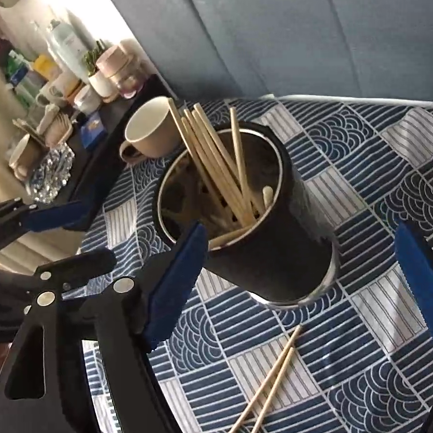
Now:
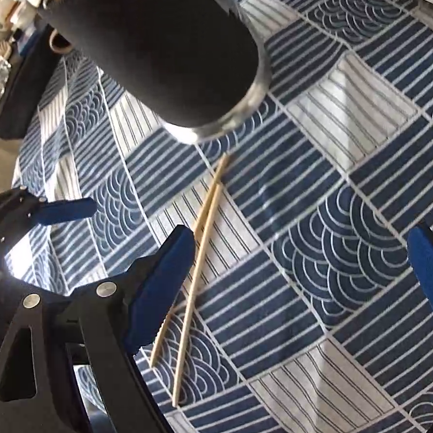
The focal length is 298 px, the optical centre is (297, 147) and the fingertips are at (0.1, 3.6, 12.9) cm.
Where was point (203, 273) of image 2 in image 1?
[272, 403]
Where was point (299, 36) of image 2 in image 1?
[365, 230]
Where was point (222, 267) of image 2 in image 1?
[288, 401]
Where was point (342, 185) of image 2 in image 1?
[385, 361]
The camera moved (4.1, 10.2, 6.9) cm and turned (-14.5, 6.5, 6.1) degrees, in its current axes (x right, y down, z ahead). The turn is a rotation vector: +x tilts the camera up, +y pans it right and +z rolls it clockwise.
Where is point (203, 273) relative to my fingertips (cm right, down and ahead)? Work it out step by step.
Same point in image 1: (272, 403)
Lens distortion: too large to triangulate
Depth: about 19.5 cm
Right of the camera: about -6.9 cm
Down from the camera: about 9.1 cm
From the fingertips = (right, down, depth) - fingertips = (-6.9, 9.1, 19.5) - (0.1, 3.6, 12.9) = (-7.0, 5.5, 6.6) cm
Between the fingers? no
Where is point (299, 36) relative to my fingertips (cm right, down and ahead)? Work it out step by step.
Same point in image 1: (365, 230)
Lens distortion: too large to triangulate
Depth: about 25.5 cm
Right of the camera: about 0.2 cm
Down from the camera: about -9.9 cm
From the fingertips = (right, down, depth) - fingertips = (0.2, -9.9, 25.5) - (0.1, 3.6, 12.9) = (0.1, -13.5, 12.6) cm
Between the fingers? no
